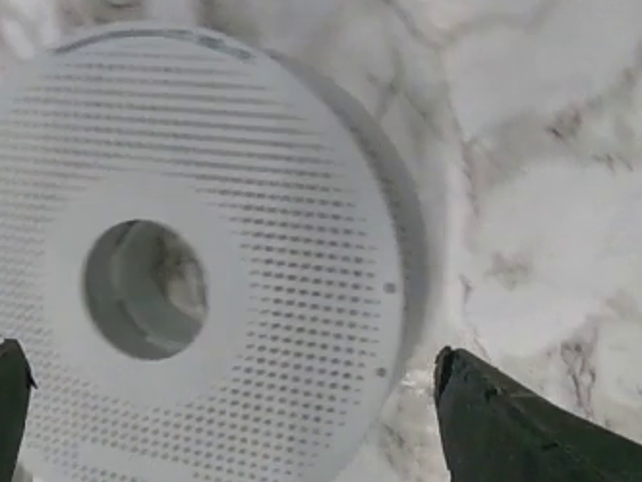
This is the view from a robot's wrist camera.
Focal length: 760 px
Pixel (217, 475) to pixel (407, 159), how far? Measure in cm. Tell me briefly. Roughly 14.9 centimeters in a straight line.
how far apart pixel (252, 250) and pixel (107, 119)
Measure in cm. Tell me briefly. Around 7.5 centimeters, point to point.
Is it the case that pixel (217, 475) lies farther from the camera than pixel (408, 407)? Reply YES or NO. NO.
